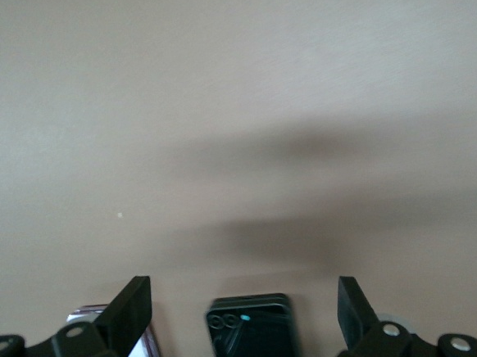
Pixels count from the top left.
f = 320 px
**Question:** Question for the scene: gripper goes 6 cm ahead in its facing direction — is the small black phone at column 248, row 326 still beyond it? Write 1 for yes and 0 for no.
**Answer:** 1

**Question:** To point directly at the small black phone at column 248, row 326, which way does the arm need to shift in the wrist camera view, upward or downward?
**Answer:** down

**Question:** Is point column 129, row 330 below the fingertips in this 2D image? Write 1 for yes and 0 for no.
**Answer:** 1

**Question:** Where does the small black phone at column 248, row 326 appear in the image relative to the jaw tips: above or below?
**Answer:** below

